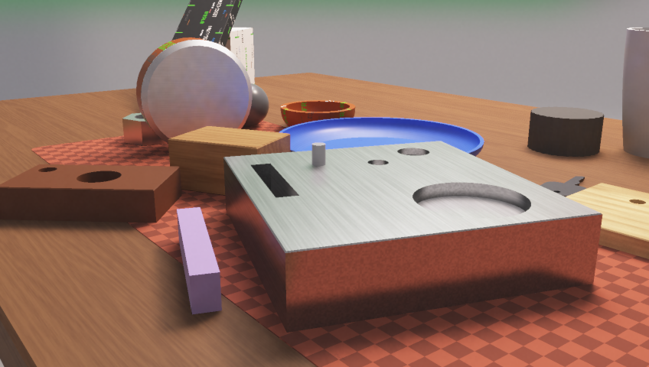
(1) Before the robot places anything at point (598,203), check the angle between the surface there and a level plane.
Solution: 0 degrees
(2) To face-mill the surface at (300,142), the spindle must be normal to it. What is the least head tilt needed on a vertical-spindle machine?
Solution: 26 degrees
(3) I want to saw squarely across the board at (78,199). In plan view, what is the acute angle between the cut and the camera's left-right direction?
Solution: 86 degrees
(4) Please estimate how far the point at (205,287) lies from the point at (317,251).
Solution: 5 cm
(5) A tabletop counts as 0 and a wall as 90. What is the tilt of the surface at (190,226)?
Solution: 0 degrees
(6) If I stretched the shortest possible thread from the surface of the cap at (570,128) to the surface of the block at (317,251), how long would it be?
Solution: 14 cm
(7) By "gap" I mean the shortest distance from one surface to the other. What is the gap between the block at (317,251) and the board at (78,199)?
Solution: 3 cm
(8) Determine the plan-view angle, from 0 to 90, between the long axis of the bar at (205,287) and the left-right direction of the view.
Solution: 74 degrees
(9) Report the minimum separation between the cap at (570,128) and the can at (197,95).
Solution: 22 cm
